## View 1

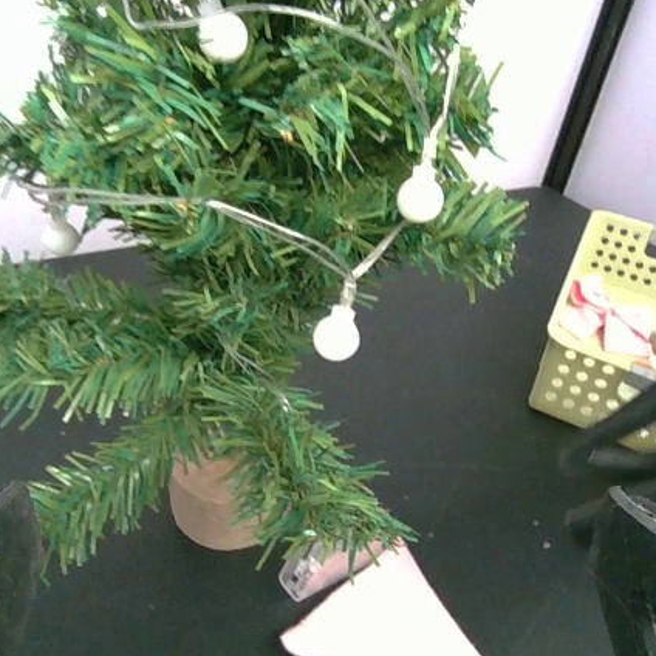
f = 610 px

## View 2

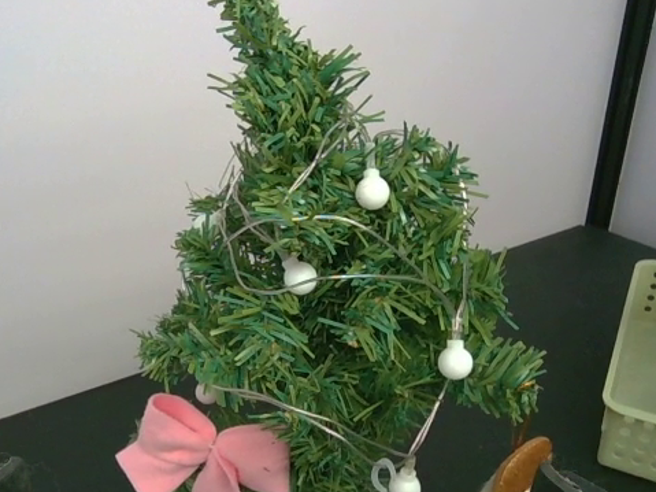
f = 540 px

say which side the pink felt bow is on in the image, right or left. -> left
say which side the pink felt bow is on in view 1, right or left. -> right
